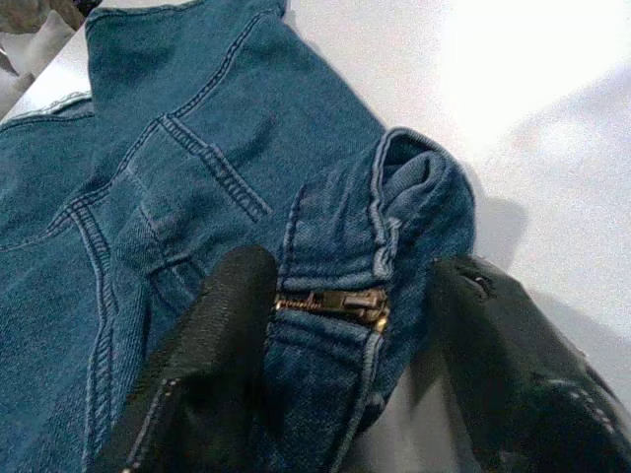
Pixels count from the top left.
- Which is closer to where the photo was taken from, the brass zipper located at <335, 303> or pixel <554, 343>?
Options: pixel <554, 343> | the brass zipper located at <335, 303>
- pixel <554, 343>
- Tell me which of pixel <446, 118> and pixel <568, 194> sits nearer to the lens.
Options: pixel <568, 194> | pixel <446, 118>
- pixel <568, 194>
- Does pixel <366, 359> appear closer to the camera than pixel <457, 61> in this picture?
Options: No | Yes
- Yes
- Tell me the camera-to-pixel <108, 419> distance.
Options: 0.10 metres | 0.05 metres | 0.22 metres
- 0.10 metres
